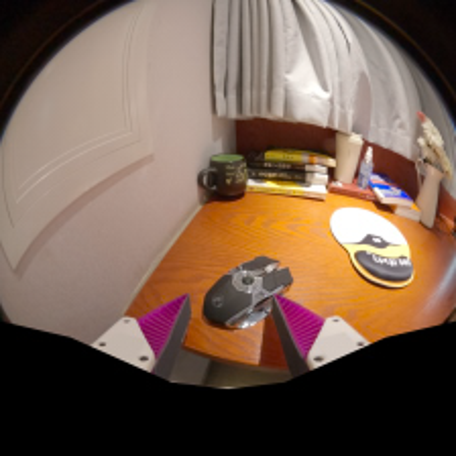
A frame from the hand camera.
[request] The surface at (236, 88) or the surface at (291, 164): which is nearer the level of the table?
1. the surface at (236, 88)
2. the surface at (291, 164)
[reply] 2
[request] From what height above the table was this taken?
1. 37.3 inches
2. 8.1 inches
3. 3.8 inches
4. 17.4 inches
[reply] 2
